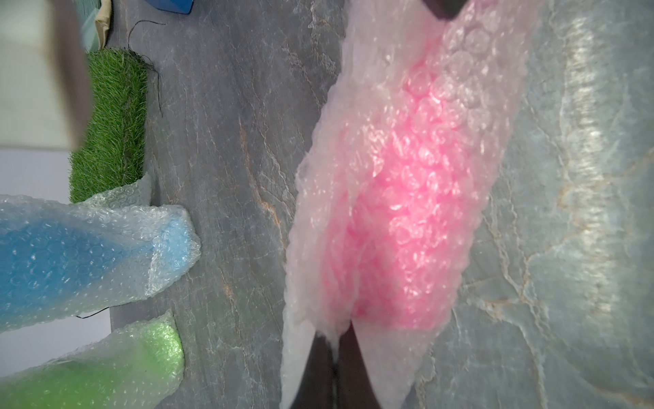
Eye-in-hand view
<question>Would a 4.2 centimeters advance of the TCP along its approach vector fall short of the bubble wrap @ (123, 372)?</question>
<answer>yes</answer>
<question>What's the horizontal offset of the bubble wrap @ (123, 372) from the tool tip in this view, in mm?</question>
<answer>234 millimeters left</answer>
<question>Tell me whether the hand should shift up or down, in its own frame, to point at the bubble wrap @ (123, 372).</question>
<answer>down</answer>
